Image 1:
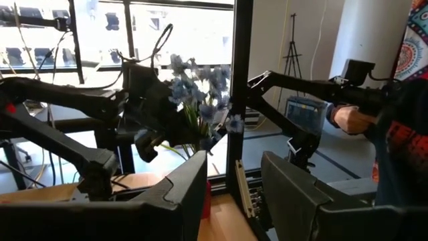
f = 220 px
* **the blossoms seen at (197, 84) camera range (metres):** 0.3
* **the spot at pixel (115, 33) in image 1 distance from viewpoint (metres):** 2.9
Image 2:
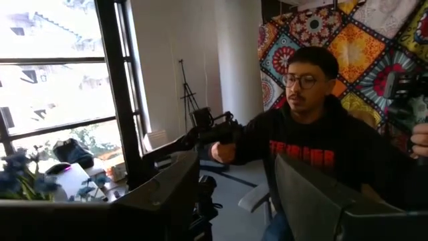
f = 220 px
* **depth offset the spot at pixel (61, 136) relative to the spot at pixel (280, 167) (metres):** 2.8
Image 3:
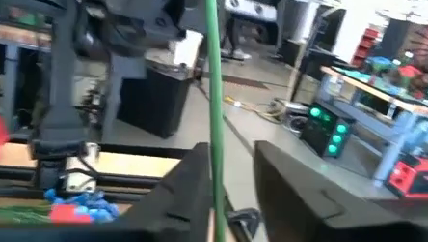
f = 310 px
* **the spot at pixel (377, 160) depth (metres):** 3.5
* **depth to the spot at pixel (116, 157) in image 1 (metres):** 0.5
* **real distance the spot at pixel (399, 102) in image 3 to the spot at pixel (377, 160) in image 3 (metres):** 0.8
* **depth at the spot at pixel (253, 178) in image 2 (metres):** 3.1
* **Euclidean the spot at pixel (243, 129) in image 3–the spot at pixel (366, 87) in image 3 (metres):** 1.4
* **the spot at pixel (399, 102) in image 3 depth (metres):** 3.0
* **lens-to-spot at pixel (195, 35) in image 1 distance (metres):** 3.2
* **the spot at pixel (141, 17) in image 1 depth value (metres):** 2.9
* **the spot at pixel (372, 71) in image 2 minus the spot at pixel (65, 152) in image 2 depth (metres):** -1.3
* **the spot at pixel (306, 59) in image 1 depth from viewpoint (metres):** 3.3
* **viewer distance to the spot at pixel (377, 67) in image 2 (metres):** 1.5
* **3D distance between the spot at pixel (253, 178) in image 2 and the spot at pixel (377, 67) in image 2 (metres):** 2.0
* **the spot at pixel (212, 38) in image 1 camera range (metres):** 3.3
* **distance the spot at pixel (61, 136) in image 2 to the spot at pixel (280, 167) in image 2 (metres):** 3.5
